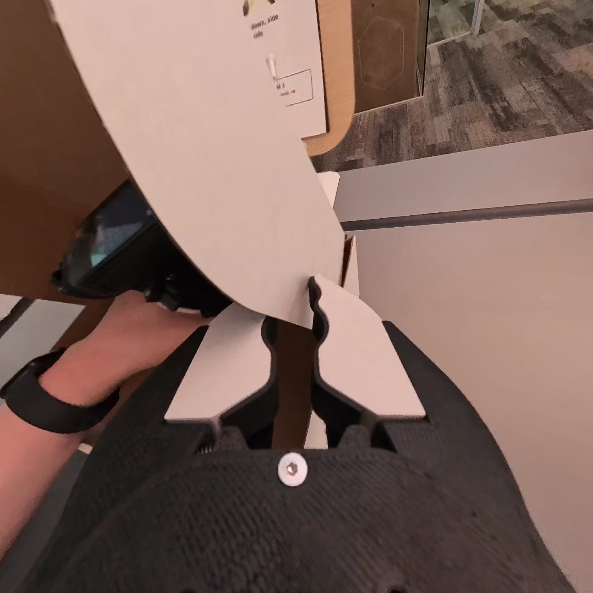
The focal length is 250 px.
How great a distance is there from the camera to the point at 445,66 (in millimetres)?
2331

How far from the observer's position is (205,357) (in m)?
0.081

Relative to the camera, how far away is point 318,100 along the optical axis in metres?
0.283

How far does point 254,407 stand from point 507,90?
2740mm

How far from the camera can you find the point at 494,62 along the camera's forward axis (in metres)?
2.084

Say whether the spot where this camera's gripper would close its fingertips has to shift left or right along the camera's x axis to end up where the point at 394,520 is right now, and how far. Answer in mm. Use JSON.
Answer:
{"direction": "right", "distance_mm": 18}

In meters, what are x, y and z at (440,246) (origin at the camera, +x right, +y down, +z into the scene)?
(0.191, -0.066, 0.329)

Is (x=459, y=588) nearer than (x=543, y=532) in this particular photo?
Yes

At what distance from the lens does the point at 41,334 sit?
48.5 centimetres

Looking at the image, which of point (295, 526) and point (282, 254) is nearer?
point (295, 526)

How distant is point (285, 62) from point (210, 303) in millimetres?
289

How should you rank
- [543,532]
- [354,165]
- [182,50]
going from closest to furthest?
1. [182,50]
2. [543,532]
3. [354,165]

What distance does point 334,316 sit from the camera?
9.8 cm

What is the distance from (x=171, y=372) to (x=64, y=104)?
0.758 feet

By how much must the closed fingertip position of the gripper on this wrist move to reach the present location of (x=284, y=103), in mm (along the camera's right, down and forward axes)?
(-13, -221, 152)

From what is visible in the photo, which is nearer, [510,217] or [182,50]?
[182,50]

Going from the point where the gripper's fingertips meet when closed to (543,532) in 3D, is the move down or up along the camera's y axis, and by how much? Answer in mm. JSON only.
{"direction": "down", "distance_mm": 169}

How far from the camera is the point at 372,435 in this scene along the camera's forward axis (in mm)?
64

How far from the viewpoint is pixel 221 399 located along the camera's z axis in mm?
68

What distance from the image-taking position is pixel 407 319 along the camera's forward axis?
28.5 cm

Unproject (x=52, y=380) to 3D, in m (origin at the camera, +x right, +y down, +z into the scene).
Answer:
(-0.167, 0.058, 0.170)

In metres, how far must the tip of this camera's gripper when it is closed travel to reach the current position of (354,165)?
1.984

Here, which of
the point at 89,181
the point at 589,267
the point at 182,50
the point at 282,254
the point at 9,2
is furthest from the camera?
the point at 589,267

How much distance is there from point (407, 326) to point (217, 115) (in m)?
0.267

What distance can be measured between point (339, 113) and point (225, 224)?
0.292 meters

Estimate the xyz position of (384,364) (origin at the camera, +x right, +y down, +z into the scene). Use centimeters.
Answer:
(2.7, 2.1, 7.7)

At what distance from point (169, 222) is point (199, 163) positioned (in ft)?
0.074
